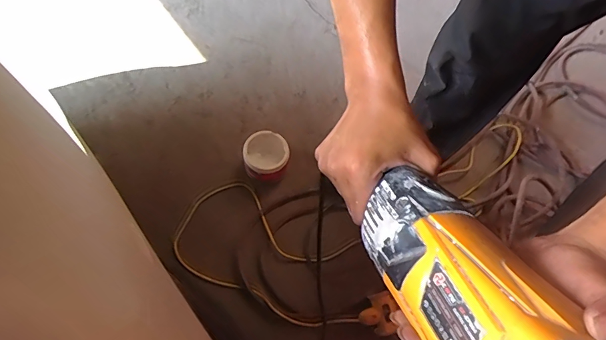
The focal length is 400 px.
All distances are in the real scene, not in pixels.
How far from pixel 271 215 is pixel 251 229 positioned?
57mm

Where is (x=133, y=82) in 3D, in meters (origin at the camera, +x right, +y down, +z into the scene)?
(-0.459, -0.238, 1.097)

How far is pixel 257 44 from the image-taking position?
1.175m

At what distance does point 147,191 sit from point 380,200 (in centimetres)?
78.1

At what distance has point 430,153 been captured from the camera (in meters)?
0.340

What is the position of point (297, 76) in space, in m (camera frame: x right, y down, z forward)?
(-0.014, -0.260, 1.122)

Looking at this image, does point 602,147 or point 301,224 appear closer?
point 301,224

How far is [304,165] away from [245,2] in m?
0.570

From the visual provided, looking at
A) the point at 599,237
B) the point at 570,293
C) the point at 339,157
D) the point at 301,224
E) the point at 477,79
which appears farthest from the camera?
the point at 301,224

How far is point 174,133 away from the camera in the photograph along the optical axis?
1.015 metres

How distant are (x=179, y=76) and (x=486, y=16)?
0.809 metres

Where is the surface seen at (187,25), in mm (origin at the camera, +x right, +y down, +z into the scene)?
(-337, -422, 1175)

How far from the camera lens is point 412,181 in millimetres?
305

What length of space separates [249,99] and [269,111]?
0.068 m

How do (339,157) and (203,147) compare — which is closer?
(339,157)

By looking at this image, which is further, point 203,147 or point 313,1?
point 313,1

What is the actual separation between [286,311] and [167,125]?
1.799 feet

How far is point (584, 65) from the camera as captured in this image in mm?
1137

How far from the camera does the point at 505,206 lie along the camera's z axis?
0.929 m

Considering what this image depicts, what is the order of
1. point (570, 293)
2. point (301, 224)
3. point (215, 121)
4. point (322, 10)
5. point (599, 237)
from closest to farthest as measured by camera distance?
1. point (570, 293)
2. point (599, 237)
3. point (301, 224)
4. point (215, 121)
5. point (322, 10)

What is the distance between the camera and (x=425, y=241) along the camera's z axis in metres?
0.256

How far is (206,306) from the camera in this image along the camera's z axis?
804 millimetres

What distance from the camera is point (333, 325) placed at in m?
0.821
